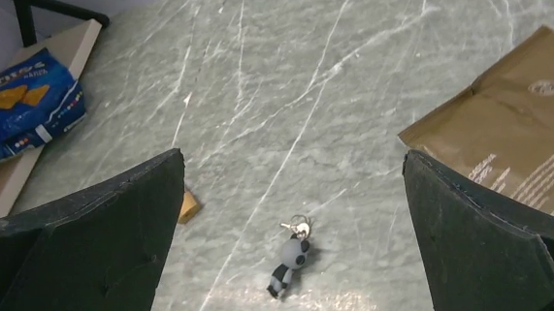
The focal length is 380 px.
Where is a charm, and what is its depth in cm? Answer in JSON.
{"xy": [295, 249], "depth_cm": 35.2}
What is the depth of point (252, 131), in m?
0.484
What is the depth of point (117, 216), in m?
0.097
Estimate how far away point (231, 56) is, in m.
0.590
